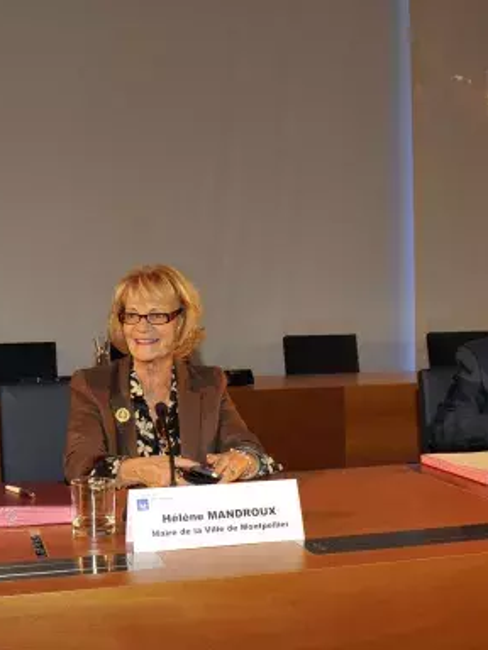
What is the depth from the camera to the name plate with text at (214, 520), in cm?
154.9
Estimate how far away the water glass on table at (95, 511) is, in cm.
168.3
